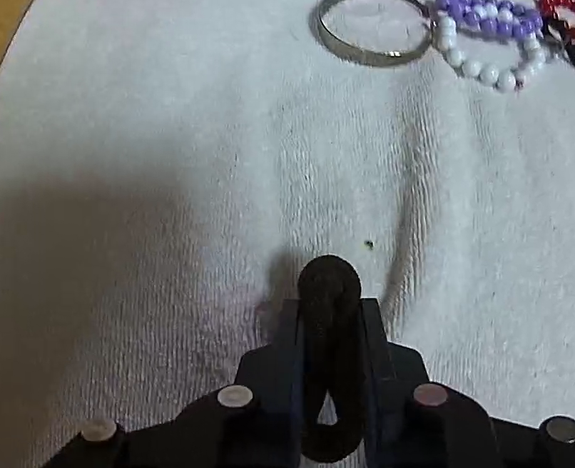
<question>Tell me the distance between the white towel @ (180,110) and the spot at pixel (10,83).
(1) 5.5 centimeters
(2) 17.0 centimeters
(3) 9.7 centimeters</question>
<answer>3</answer>
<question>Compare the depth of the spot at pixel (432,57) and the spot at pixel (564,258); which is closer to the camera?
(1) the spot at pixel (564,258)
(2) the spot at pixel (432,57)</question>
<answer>1</answer>
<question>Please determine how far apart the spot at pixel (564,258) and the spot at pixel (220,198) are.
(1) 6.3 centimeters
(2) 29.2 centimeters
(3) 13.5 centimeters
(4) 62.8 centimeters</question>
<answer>3</answer>
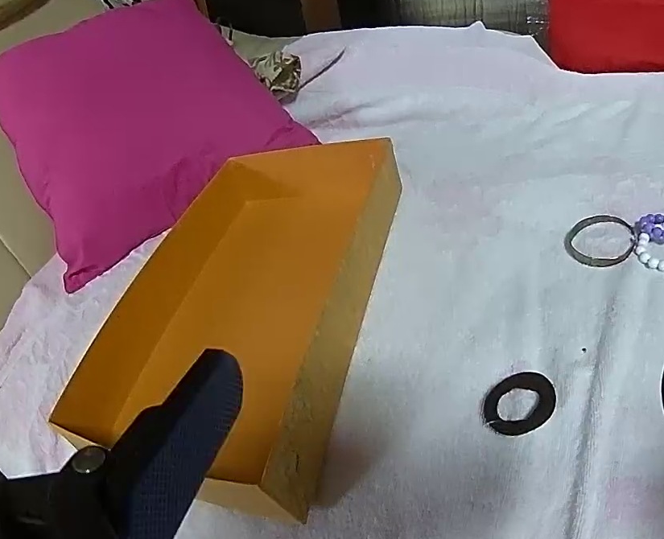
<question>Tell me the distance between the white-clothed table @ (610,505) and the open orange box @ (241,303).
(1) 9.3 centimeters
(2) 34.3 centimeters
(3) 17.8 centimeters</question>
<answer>2</answer>
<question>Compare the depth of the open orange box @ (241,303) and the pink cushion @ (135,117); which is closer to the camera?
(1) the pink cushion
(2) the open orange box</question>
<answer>2</answer>
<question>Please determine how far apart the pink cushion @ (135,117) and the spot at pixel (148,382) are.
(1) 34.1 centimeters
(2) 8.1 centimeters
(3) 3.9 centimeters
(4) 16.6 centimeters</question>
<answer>1</answer>
